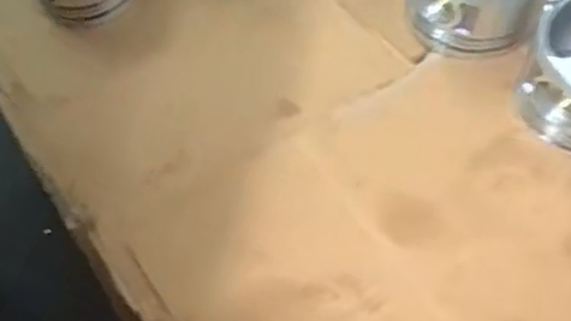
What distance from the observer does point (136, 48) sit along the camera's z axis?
0.659 meters

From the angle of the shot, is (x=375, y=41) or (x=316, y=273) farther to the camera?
(x=375, y=41)

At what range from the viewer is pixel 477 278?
566 mm

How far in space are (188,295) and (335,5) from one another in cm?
30.8

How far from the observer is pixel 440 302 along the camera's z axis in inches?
21.95

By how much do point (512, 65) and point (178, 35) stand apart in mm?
297

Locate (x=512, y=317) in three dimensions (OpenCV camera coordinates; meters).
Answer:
(0.163, 0.114, 0.554)

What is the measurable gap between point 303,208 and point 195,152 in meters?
0.107

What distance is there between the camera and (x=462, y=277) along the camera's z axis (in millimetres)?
566

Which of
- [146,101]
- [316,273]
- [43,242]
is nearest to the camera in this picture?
[316,273]

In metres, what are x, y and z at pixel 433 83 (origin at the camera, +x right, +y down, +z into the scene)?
(0.123, -0.066, 0.623)

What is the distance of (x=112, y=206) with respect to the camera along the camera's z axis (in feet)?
1.877

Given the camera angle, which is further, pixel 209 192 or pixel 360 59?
pixel 360 59

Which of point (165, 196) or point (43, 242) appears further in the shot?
point (43, 242)

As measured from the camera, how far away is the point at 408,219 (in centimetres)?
58.2

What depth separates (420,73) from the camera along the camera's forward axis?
628 mm

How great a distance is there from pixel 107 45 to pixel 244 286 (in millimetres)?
270

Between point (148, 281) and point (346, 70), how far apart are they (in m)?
0.257

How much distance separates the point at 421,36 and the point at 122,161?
0.934 ft

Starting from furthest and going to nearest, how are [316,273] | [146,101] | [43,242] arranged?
[43,242] → [146,101] → [316,273]

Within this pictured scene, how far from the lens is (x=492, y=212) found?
588 millimetres

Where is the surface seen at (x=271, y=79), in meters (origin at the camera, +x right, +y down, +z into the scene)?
(-0.014, -0.074, 0.653)

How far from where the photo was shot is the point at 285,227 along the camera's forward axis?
1.840 feet
